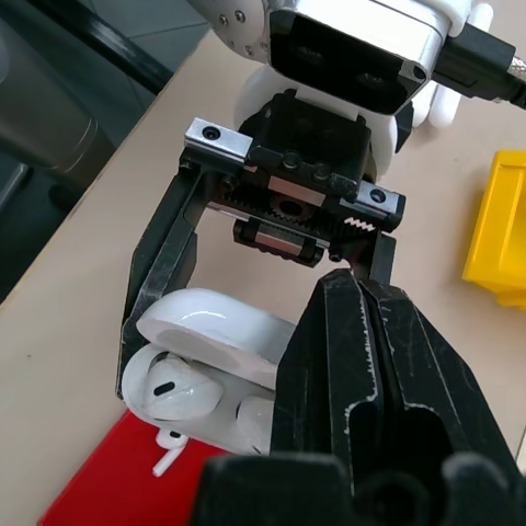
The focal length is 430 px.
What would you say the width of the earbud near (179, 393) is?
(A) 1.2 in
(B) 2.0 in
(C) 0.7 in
(C) 0.7 in
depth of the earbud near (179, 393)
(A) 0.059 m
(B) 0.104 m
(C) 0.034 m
(B) 0.104 m
